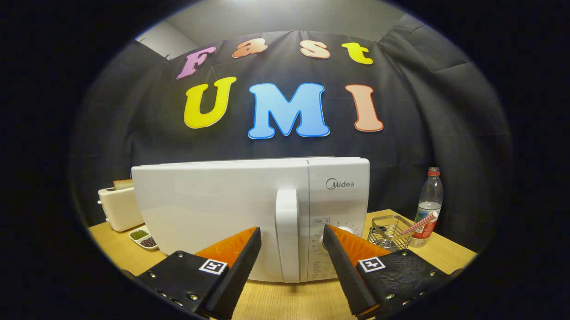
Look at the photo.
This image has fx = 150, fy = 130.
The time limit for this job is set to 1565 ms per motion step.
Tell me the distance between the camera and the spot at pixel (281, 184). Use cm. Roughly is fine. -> 15 centimeters
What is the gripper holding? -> Nothing
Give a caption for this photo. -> An open gripper faces a white microwave on a wooden table, with colourful letters on a black curtain behind.
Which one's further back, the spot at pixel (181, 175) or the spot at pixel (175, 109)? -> the spot at pixel (175, 109)
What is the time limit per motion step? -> The time limit is 1565 ms per motion step.
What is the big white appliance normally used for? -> Heating food
